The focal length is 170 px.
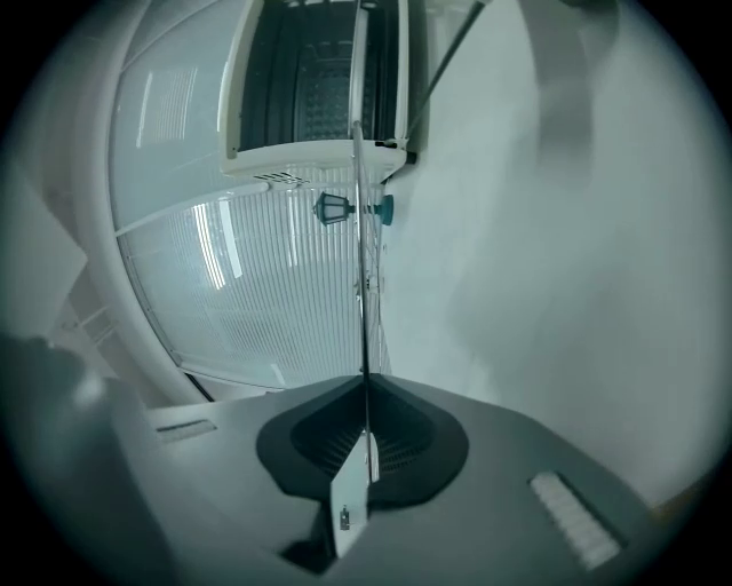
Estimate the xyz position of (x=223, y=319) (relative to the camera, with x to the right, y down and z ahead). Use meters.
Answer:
(-0.711, 0.144, 0.688)

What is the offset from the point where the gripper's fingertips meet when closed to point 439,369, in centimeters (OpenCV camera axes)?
(7.9, 2.8, 5.5)

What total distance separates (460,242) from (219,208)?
28.96 inches

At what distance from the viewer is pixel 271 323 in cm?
70.0

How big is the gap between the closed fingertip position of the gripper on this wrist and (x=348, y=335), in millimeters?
654

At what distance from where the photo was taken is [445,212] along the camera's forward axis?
0.146 metres

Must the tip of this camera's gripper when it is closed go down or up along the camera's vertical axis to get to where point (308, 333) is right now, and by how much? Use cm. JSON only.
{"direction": "down", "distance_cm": 13.8}

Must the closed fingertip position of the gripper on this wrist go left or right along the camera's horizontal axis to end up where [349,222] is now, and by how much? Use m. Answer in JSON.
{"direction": "left", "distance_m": 0.057}

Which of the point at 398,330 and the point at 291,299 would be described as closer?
the point at 398,330

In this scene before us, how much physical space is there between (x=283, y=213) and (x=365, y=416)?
588 millimetres

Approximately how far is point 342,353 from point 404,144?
796mm

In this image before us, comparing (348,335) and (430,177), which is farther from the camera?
(348,335)

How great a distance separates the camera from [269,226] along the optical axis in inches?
20.13

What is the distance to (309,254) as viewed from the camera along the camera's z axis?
56.9 centimetres

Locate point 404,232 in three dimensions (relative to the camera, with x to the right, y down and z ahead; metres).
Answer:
(0.059, -0.098, 0.284)

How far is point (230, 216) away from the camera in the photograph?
482 millimetres

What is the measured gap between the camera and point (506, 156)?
6.7 centimetres

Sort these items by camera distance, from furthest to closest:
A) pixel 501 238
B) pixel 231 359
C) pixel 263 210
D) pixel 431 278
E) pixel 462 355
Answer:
1. pixel 231 359
2. pixel 263 210
3. pixel 431 278
4. pixel 462 355
5. pixel 501 238

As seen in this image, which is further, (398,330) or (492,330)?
(398,330)

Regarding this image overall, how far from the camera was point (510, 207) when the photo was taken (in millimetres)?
73

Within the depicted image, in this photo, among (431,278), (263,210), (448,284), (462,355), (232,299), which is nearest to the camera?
(462,355)

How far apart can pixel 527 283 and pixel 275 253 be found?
653 mm

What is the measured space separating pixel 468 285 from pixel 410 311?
14.7 cm

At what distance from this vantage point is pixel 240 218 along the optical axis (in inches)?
19.20

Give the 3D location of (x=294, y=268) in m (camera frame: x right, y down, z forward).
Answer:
(-0.270, -0.079, 0.588)

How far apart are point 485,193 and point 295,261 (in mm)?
592

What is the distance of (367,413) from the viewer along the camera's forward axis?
94mm
